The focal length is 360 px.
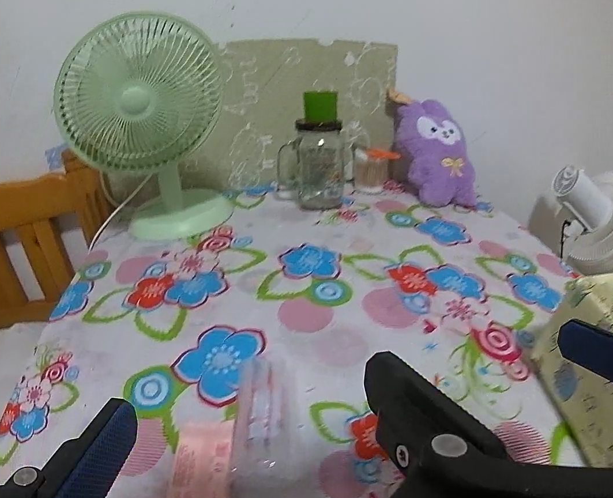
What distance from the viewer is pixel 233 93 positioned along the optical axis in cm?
58.0

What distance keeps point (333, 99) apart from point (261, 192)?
0.721 ft

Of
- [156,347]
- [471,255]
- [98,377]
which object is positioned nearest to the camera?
[98,377]

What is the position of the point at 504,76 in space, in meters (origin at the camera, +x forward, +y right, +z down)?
(0.640, 0.444, -0.402)

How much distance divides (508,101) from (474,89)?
10.3 centimetres

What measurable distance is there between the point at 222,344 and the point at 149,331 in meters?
0.08

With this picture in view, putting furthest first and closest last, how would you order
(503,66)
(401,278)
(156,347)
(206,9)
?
(503,66) > (206,9) > (401,278) > (156,347)

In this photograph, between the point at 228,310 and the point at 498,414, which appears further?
the point at 228,310

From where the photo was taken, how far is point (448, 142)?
22.68 inches

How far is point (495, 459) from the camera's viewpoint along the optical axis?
5.1 centimetres

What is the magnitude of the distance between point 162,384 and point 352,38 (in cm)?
62.2

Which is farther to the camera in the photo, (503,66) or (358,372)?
(503,66)

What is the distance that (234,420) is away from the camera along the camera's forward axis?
22.8cm

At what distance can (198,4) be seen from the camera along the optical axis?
1.591 feet

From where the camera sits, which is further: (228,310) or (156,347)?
(228,310)

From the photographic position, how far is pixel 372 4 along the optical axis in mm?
539

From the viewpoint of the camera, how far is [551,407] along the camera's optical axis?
22.6 centimetres

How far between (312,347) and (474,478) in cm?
25.7

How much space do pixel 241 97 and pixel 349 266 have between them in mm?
375

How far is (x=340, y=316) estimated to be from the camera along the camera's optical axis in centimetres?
33.5

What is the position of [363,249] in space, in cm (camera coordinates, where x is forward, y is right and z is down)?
(44.9, 7.2, 0.0)

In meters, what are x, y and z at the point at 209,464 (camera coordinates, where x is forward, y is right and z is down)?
(0.189, -0.061, 0.136)

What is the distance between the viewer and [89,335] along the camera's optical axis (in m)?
0.31
